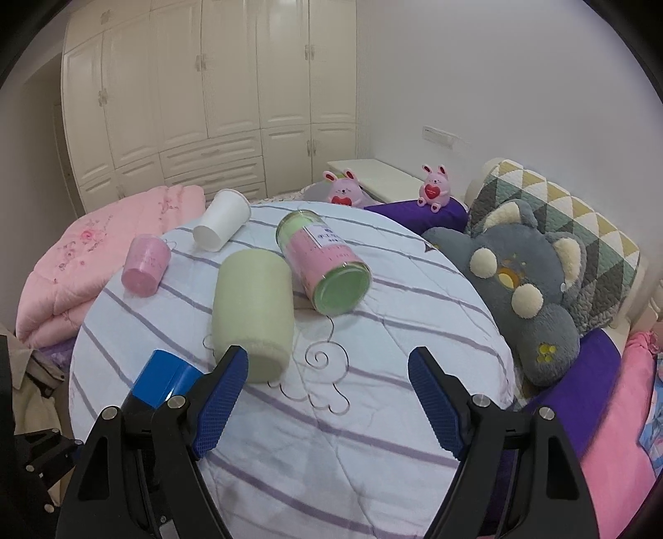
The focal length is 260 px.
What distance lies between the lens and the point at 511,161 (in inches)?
28.21

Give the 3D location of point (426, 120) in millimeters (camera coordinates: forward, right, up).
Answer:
(1132, 554, 914)

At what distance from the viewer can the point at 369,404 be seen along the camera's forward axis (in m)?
0.189

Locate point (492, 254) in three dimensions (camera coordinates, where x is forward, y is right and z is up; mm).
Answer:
(624, 476, 85)

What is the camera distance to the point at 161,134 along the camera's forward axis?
4.247 feet

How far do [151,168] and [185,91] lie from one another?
0.609 m

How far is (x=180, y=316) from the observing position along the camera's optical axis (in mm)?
262

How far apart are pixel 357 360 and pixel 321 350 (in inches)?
1.37

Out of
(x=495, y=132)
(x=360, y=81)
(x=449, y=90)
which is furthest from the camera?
(x=360, y=81)

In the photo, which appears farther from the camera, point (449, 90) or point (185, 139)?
point (185, 139)

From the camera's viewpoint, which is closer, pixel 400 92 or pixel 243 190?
pixel 400 92

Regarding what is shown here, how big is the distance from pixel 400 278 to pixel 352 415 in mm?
182

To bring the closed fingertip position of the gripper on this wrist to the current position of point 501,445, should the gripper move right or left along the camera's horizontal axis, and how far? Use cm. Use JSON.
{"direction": "right", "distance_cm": 4.9}

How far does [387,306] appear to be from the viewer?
273mm

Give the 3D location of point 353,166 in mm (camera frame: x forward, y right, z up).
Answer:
(1548, 172, 768)

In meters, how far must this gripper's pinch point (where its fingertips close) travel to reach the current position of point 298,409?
0.089

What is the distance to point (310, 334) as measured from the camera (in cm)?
24.6

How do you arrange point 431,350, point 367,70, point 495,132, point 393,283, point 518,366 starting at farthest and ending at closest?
point 367,70, point 495,132, point 518,366, point 393,283, point 431,350

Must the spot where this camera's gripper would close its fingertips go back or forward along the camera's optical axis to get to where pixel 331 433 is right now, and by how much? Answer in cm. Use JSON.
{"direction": "forward", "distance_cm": 4.1}

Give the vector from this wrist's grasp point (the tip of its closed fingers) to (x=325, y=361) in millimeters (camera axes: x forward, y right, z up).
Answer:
(93, -2, -33)

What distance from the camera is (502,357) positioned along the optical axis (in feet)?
0.736

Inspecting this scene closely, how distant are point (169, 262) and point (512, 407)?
78.5 centimetres

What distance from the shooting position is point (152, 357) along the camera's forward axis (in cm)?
14.6

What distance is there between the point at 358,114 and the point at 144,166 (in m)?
1.693

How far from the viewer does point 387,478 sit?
139 millimetres

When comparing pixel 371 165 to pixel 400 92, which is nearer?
pixel 400 92

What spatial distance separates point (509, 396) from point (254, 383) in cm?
31.6
